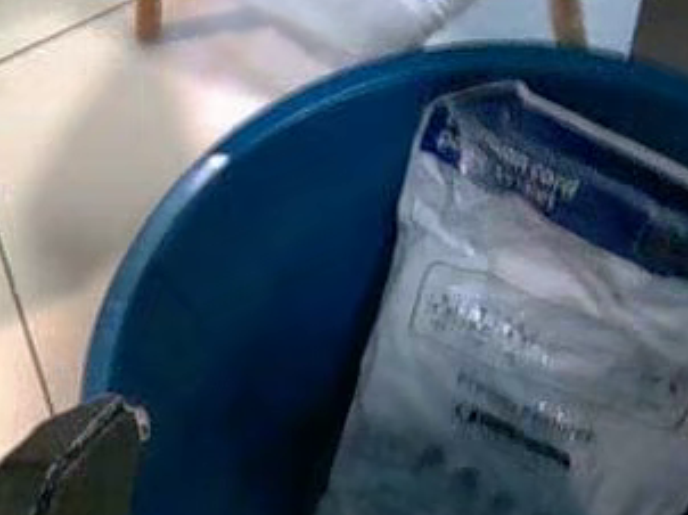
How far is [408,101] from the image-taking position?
39.9 centimetres

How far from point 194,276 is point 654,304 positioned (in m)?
0.194

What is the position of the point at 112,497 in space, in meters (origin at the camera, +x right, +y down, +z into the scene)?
(-0.025, 0.026, 0.100)

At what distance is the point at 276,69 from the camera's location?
79.5 cm

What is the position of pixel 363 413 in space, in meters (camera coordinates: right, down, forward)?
(0.011, 0.089, 0.524)

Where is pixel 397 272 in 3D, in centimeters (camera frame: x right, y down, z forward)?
(2.6, 0.8, 46.1)

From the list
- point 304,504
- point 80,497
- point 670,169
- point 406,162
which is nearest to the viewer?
point 80,497

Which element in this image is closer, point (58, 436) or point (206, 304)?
point (58, 436)

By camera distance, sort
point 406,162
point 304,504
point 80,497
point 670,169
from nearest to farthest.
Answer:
point 80,497 → point 670,169 → point 406,162 → point 304,504

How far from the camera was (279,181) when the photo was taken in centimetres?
40.1

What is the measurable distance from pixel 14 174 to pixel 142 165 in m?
0.112

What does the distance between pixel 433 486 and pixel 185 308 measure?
0.212 metres

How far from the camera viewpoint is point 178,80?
0.806 meters

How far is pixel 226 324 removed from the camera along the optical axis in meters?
0.422

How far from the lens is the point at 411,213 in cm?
43.9

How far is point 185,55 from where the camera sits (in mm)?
816

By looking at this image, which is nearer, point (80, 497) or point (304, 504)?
point (80, 497)

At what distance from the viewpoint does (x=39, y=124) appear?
0.811 metres

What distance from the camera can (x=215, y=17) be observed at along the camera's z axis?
2.712ft

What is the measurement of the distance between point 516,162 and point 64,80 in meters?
0.544

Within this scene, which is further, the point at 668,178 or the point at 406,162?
the point at 406,162

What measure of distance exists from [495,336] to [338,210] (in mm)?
99

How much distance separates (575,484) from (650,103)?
21.0 cm
